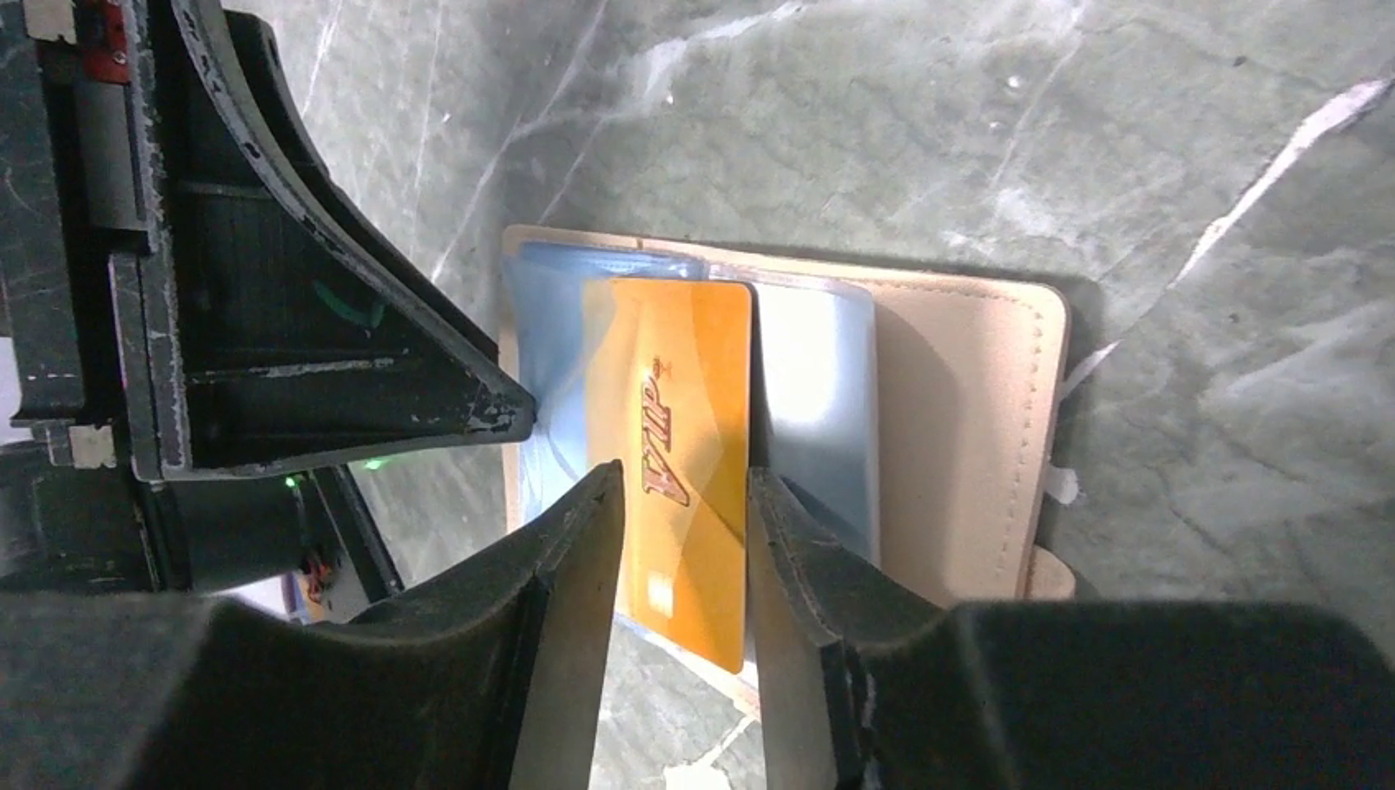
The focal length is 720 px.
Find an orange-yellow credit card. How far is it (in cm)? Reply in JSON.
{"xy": [670, 325], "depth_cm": 15.7}
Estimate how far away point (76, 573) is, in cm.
28.7
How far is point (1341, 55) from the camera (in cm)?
8.3
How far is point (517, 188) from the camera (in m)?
0.212
